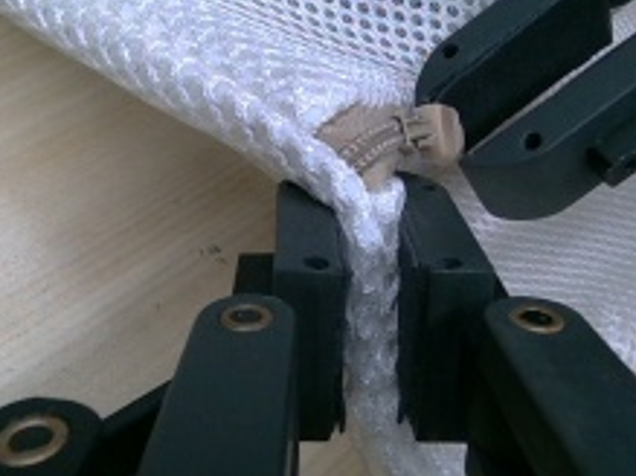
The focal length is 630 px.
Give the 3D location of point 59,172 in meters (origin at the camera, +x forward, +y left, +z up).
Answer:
(0.157, 0.065, 0.016)

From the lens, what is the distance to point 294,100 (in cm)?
10.6

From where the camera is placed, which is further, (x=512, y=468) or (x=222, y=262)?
(x=222, y=262)

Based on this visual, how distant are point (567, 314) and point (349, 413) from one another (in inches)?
1.48

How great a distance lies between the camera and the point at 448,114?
100 millimetres

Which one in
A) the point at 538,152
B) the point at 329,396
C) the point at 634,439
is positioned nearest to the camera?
the point at 634,439

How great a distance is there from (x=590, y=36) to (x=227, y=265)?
0.097 meters

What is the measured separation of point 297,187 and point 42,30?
0.075 metres

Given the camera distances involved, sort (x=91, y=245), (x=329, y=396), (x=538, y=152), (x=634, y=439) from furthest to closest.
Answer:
(x=91, y=245)
(x=538, y=152)
(x=329, y=396)
(x=634, y=439)

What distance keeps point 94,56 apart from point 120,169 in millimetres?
44

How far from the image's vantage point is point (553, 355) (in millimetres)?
67

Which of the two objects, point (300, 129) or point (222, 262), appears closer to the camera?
point (300, 129)

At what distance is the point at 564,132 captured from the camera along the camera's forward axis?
10.4 cm

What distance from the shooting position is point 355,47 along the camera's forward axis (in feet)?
0.545

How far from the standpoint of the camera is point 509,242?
0.174 m

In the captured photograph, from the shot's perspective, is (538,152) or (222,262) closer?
(538,152)

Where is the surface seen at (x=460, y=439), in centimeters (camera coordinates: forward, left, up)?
(8.5, -1.9, -2.7)

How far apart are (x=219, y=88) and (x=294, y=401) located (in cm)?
5.8

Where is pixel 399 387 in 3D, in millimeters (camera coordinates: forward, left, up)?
(92, -12, -22)

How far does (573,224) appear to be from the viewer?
0.183m

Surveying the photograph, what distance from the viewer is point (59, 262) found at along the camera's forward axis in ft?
0.485

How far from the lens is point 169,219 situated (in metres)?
0.160

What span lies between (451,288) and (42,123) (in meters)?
0.126
